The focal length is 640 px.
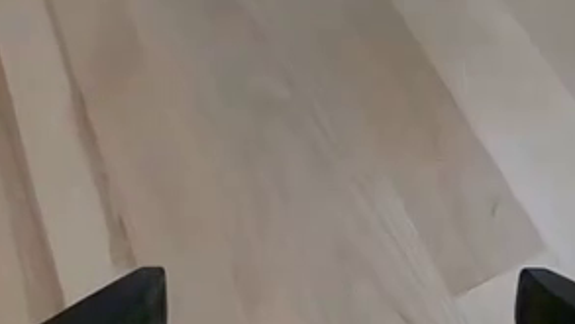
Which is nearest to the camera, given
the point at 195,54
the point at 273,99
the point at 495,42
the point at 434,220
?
the point at 434,220

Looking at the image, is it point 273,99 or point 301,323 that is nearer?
point 301,323

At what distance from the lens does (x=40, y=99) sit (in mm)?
399

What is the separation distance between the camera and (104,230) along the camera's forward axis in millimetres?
353

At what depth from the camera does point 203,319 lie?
0.32 metres

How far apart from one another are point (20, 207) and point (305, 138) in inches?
7.04

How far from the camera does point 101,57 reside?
1.299ft

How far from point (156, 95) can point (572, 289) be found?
0.31m

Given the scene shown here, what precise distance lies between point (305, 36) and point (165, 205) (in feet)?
0.40

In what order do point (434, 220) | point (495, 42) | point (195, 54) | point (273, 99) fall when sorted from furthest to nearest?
point (195, 54), point (273, 99), point (495, 42), point (434, 220)

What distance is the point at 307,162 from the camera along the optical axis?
1.085 feet

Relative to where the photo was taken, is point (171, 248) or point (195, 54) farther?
point (195, 54)

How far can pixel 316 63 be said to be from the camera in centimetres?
34.9

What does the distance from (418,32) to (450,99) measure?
0.04 meters

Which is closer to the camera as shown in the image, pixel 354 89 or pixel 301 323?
pixel 301 323

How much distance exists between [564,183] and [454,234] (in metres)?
0.05

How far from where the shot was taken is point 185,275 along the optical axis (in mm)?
330

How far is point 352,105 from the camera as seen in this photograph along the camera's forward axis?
334 mm

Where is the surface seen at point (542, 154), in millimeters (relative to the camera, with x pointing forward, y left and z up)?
(296, -119, 4)

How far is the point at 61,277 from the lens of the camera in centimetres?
35.1

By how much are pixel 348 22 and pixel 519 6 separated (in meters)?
0.09

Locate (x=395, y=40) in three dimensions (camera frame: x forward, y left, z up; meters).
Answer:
(0.339, -0.057, 0.064)

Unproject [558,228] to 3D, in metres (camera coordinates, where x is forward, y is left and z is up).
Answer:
(0.283, -0.121, -0.030)
